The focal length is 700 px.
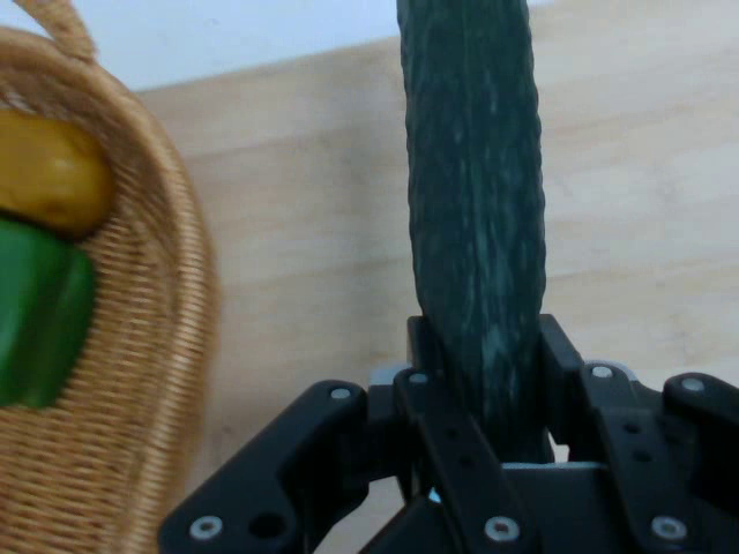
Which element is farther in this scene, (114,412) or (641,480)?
(114,412)

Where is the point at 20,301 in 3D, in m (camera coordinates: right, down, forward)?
(-0.151, 0.011, 0.304)

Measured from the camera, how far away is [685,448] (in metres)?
0.138

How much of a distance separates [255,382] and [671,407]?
0.216 metres

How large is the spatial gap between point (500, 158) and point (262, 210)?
0.201 m

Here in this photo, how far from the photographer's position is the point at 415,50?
0.181 meters

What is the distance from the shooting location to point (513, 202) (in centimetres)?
17.0

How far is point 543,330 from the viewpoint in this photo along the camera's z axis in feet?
0.582

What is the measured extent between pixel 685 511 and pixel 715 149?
0.886 ft

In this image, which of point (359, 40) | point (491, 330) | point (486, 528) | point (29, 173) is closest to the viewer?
point (486, 528)

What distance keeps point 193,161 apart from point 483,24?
22.8 cm

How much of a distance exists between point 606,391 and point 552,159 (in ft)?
0.708

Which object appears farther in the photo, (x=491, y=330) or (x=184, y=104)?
(x=184, y=104)

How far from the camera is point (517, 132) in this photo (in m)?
0.171

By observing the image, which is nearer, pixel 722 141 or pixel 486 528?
pixel 486 528

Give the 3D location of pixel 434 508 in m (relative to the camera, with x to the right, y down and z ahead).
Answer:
(0.010, 0.035, 0.107)

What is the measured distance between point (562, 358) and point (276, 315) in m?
0.193

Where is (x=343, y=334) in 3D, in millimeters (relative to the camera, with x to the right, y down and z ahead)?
(-12, 27, 325)

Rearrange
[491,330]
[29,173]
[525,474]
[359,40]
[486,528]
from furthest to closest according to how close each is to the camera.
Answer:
1. [359,40]
2. [29,173]
3. [491,330]
4. [525,474]
5. [486,528]

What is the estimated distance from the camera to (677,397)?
143 millimetres

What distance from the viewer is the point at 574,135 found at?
337mm

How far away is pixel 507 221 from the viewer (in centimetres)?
16.9

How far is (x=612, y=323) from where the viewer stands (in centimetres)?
30.8
